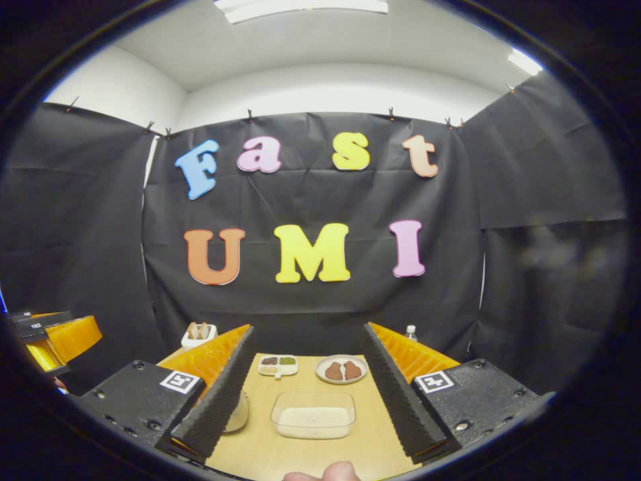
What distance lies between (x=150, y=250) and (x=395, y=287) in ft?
4.24

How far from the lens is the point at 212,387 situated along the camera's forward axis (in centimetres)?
6.1

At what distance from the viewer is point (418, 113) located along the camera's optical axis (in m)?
1.23

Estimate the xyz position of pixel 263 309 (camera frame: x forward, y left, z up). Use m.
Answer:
(0.971, 0.275, -0.382)

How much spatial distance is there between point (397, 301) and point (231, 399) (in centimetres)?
104.5

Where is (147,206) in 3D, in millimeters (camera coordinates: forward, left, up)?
(861, 924, 219)

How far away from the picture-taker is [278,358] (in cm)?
79.4

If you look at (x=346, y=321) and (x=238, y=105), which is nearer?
(x=346, y=321)

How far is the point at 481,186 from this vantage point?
92.4 centimetres

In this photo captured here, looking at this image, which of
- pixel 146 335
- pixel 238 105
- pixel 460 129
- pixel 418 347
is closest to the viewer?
pixel 418 347

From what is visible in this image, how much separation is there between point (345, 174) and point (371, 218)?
281mm

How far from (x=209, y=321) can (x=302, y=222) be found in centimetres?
75.6

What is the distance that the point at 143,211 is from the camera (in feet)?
2.79

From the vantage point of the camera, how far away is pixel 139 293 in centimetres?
76.6

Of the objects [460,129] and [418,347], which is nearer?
[418,347]

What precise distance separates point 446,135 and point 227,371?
5.081 ft

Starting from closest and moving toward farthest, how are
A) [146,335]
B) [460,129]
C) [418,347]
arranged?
[418,347] → [146,335] → [460,129]

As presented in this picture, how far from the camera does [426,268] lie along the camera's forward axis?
98.9 centimetres

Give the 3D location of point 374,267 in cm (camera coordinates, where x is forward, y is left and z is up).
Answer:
(101.0, -26.1, -14.7)

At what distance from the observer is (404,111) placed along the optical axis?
1.10 m

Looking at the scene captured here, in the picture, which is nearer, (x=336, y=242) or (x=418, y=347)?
(x=418, y=347)

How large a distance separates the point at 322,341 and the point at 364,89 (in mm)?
2148

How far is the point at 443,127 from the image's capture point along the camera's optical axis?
3.468ft
